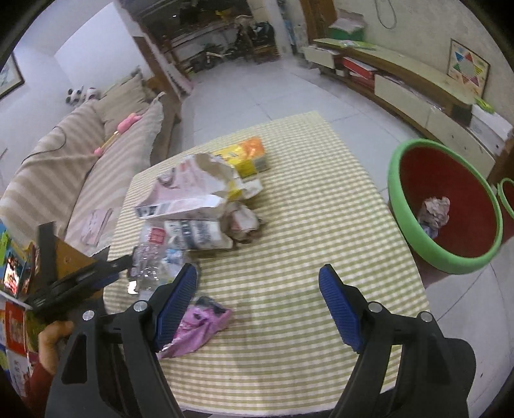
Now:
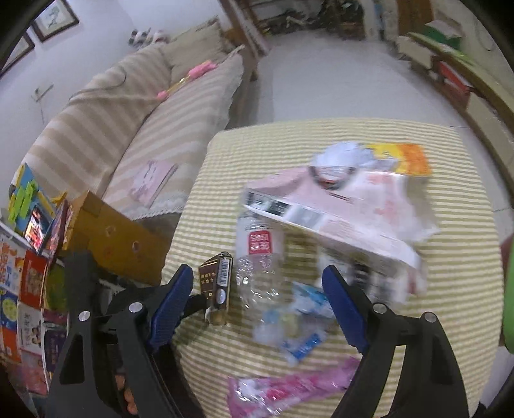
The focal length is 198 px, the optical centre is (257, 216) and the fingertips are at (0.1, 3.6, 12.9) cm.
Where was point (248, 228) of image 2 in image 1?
[147, 232]
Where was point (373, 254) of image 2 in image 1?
[192, 211]
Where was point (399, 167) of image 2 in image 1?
[237, 159]
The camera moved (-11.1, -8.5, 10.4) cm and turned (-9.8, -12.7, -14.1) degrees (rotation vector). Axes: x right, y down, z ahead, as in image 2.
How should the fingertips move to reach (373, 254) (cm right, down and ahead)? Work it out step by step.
Match in image 1: (192, 211)
Lens distortion: too large to triangulate
Depth by eye ~ 11.8 cm
Right of the camera ~ 8.0 cm
Down from the camera ~ 2.6 cm
Offset = (right, down, depth) - fingertips = (8.0, 2.6, 11.8) - (0.1, 3.6, 12.9) = (7.9, -1.0, -1.1) cm
Between the fingers? no
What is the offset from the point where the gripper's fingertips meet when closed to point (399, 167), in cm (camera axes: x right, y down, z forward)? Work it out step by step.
Match in image 1: (237, 159)
Lens distortion: too large to triangulate
Depth by eye ~ 19.8 cm
Right of the camera ~ 18.1 cm
Down from the camera ~ -6.3 cm
Offset = (right, down, depth) - fingertips = (18.1, -6.3, 19.8) - (0.1, 3.6, 12.9) = (18.0, -9.9, 6.9) cm
Between the fingers? no
